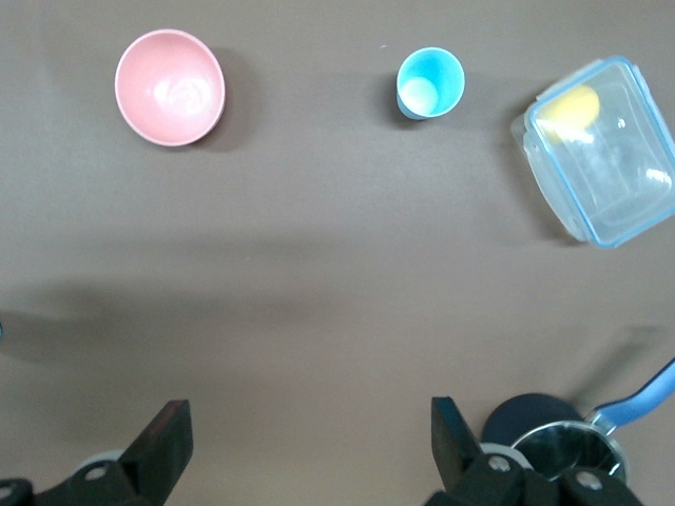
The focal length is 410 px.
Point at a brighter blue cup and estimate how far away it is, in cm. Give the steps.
Pixel: (429, 79)
Opposite edges: (430, 47), (430, 117)
Span in the image = 117 - 47 = 70 px
Physical span ~ 8.3 cm
Distance = focal length * physical span / span in the image = 410 * 8.3 / 70 = 48.6 cm
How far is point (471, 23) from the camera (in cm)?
51.8
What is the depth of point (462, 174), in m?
0.549
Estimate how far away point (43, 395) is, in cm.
61.2
